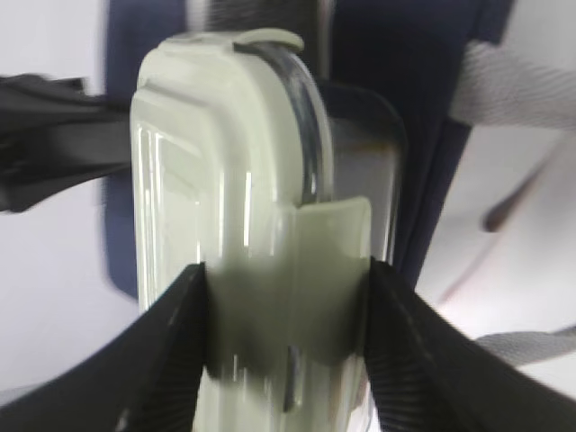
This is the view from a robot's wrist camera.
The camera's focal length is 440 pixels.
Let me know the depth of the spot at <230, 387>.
11.1 cm
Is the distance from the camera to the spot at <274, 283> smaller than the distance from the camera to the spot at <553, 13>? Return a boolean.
True
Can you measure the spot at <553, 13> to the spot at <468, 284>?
17.3 cm
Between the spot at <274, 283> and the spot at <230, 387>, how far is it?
3.5 cm
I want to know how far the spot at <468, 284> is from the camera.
30.5 cm
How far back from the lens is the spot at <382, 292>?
9.9 cm
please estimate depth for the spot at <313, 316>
9.9 cm
